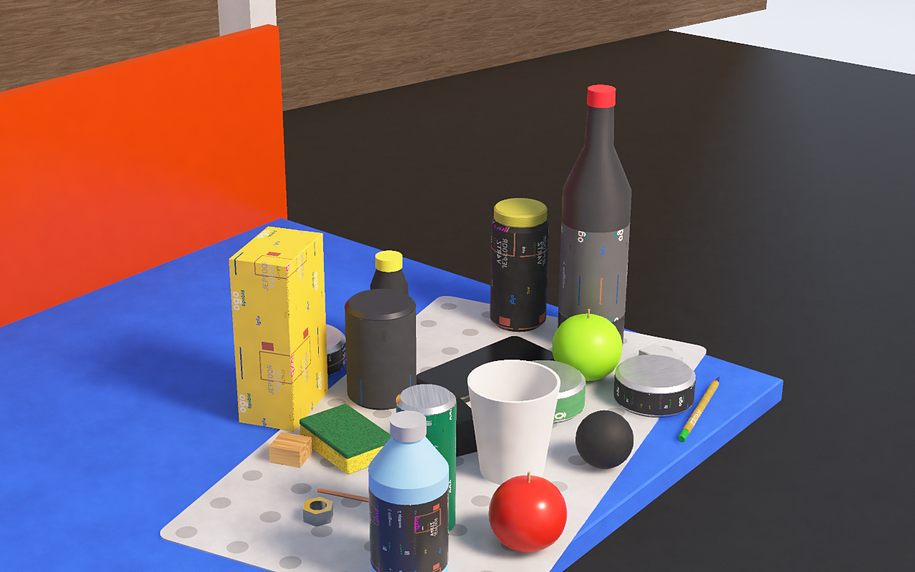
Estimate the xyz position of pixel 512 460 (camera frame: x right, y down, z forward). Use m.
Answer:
(0.052, 0.165, 1.379)

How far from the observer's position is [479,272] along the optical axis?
13.008 ft

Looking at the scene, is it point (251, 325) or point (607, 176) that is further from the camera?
point (607, 176)

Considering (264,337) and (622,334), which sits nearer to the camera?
(264,337)

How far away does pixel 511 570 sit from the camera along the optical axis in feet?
4.164

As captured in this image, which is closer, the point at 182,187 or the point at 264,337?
the point at 264,337

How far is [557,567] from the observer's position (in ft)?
4.288

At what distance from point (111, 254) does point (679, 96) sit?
395.6cm

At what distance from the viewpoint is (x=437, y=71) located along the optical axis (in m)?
5.714

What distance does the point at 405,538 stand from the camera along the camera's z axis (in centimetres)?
121.0

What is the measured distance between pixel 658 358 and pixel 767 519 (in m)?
1.391

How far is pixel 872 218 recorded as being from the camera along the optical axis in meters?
4.349

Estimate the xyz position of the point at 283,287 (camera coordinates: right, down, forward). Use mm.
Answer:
(-170, 2, 1426)

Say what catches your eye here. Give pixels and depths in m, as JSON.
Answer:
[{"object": "pen", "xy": [698, 410], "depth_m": 1.522}, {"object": "jar", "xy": [519, 264], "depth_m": 1.668}]

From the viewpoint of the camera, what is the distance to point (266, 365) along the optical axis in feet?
4.815

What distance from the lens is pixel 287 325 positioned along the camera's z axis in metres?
1.442

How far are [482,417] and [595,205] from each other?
0.322 m

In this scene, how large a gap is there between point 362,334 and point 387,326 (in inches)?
1.10
